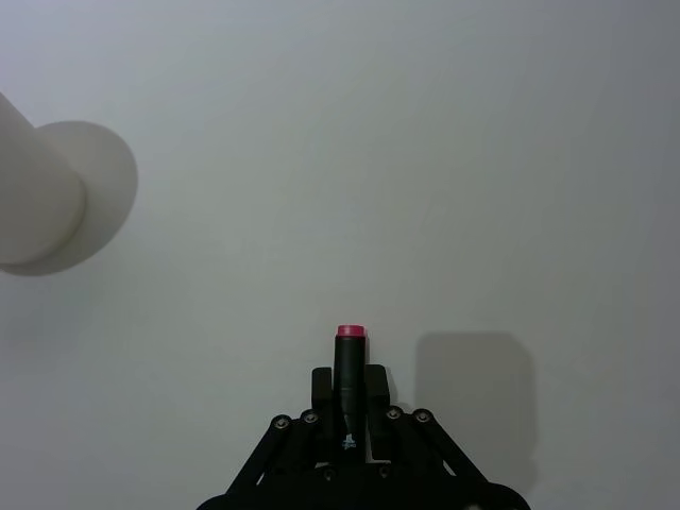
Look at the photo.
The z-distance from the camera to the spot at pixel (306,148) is 0.228m.
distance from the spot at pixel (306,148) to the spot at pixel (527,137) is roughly 0.119m
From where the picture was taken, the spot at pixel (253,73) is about 0.244m away.
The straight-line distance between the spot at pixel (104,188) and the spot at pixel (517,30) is 0.252m.
